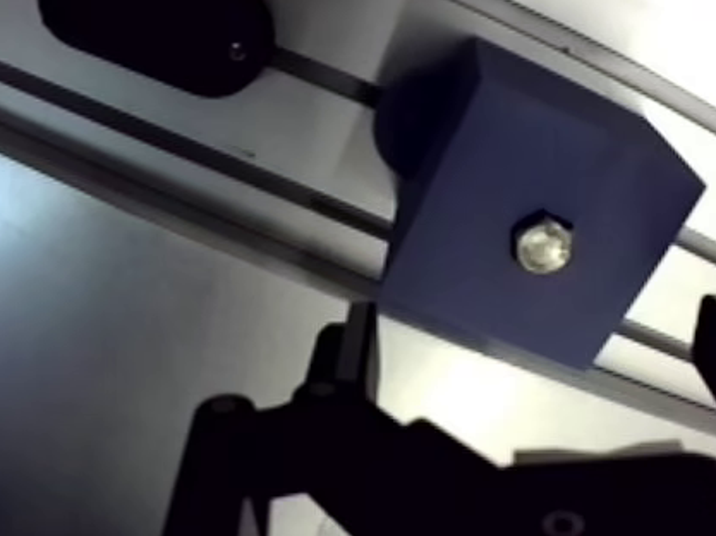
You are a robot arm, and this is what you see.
Quick check: width of the bolt at (541, 243)? (in inches) Just the number.
0.6
need distance the bolt at (541, 243) to the blue block at (473, 152)
(in inches) Just the number.
1.3
Can you tell how far the bolt at (541, 243) is from the camera? (in inches) Just the number.
7.5
